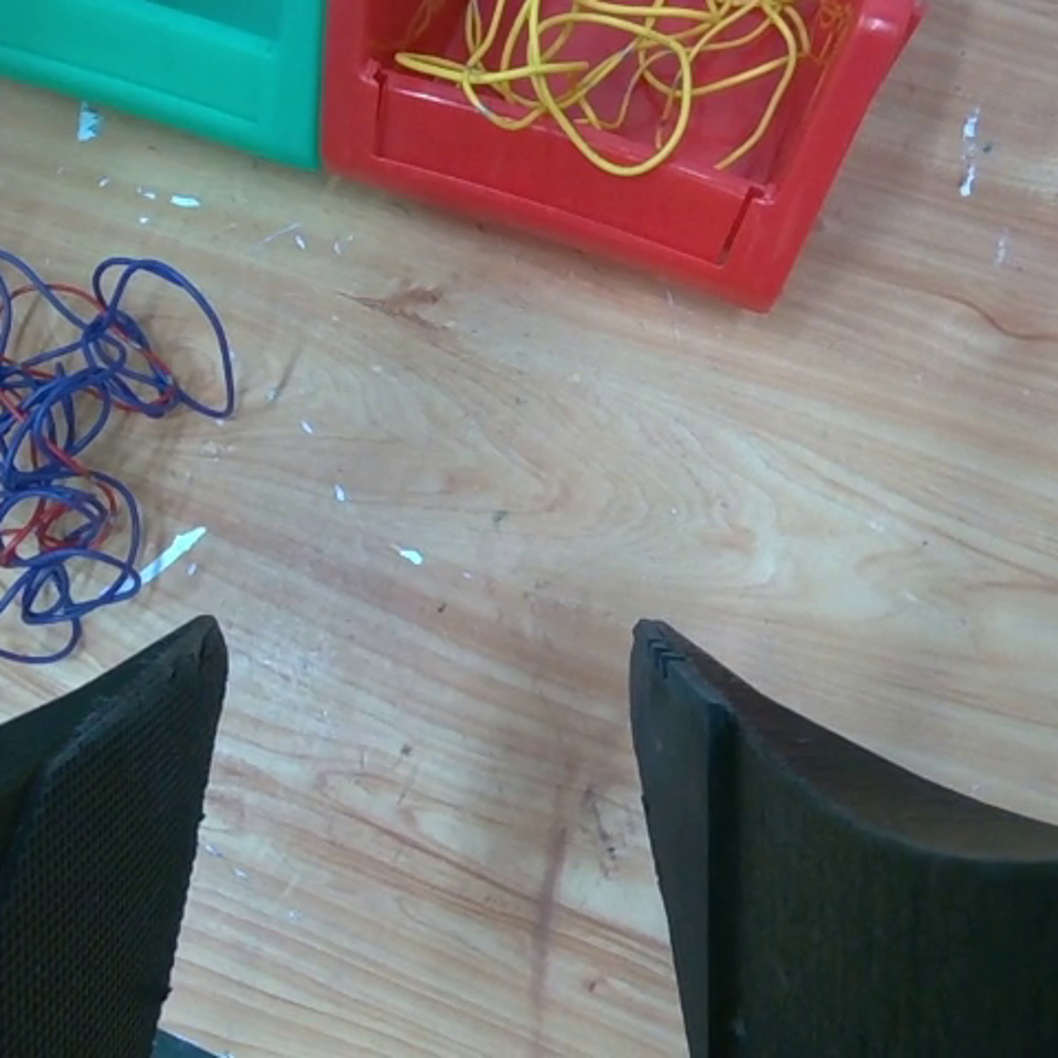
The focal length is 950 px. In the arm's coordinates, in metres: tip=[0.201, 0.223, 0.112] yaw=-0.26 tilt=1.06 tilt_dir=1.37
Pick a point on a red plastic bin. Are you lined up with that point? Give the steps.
Red plastic bin: pixel (699, 221)
Spot straight below the gripper: (486, 671)
Error right in the image ≈ 0.054 m
Error up in the image ≈ 0.102 m
Image right, in the arm's axes = (cos(yaw), sin(yaw)) = (cos(-0.26), sin(-0.26)) = (0.966, -0.257)
Image up, in the arm's axes = (-sin(yaw), cos(yaw)) = (0.257, 0.966)
Move = error right × image right + error up × image up = 0.054 × (0.966, -0.257) + 0.102 × (0.257, 0.966) = (0.078, 0.085) m
New position = tip + move = (0.201, 0.223) + (0.078, 0.085) = (0.279, 0.308) m
Length of the move = √(0.078² + 0.085²) = 0.115 m
Lined up (within 0.02 m)? 0.115 ≥ 0.02, so no
